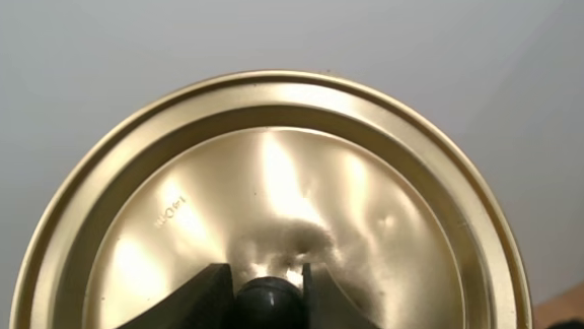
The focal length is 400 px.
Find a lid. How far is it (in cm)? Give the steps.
Location: (266, 172)
Endpoints: (49, 206), (520, 261)
Size in pixels = √((520 - 49)² + (261 - 206)²) = 474 px
Physical size ≈ 16.4 cm
Distance from the camera = focal length · physical size / size in pixels = 400 · 16.4 / 474 = 13.8 cm
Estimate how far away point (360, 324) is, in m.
0.079
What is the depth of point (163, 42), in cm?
36.9
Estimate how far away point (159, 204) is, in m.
0.148
